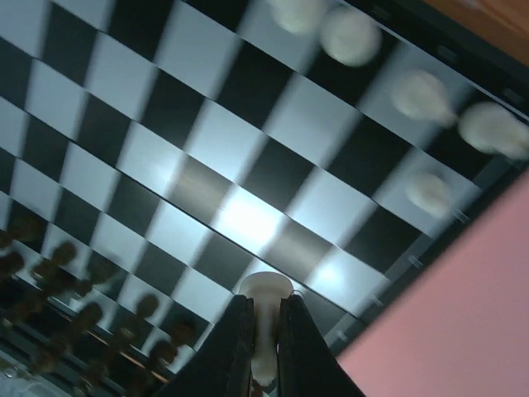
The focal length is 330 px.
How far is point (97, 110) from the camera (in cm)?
17.3
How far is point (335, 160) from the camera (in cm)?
15.5
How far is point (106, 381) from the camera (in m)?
0.275
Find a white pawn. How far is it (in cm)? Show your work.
Location: (351, 36)
Edge pixels: (323, 23), (378, 51)
Span in the image = √((378 - 323)² + (51 - 23)²) = 62 px
Physical span ≈ 2.6 cm
Depth = focal length · physical span / span in the image = 330 · 2.6 / 62 = 13.8 cm
